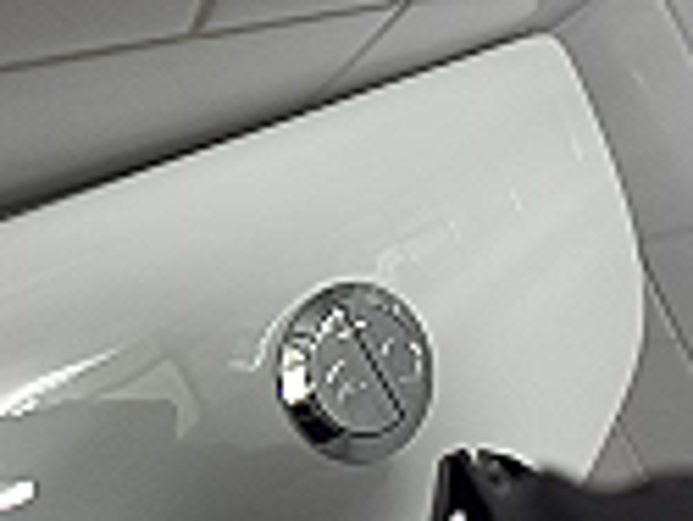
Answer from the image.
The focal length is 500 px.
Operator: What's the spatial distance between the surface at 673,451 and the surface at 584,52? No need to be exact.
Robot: 313 mm.
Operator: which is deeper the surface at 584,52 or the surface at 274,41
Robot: The surface at 584,52.
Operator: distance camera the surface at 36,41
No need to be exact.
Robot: 97 mm.
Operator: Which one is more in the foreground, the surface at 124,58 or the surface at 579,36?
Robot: The surface at 124,58.
